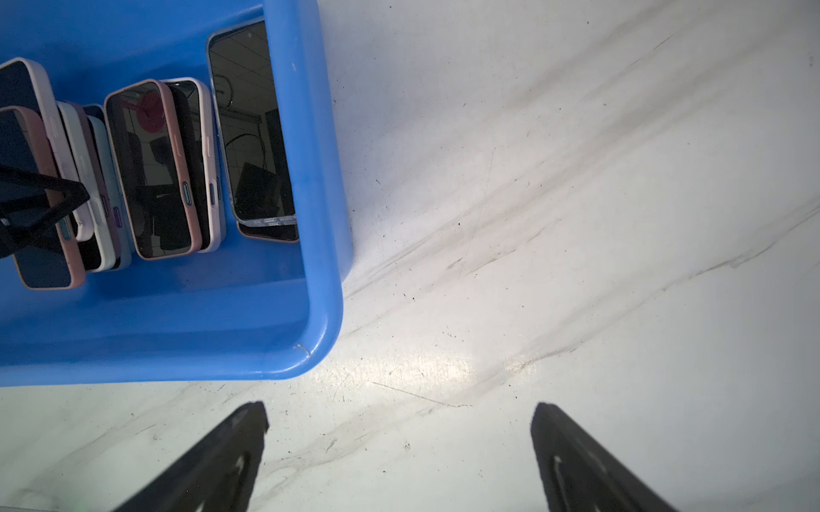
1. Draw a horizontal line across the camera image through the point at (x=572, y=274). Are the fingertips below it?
Yes
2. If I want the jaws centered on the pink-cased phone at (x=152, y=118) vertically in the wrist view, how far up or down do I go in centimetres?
up by 7.6
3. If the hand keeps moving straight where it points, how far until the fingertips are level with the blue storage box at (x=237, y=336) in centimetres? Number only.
8.5
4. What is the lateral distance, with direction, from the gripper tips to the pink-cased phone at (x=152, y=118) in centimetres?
left by 22.7
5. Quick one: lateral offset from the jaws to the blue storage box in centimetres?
left by 10.9
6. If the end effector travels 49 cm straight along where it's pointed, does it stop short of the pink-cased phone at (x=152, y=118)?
No
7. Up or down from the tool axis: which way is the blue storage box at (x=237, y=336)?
down
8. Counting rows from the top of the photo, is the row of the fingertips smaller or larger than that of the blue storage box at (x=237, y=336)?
Larger
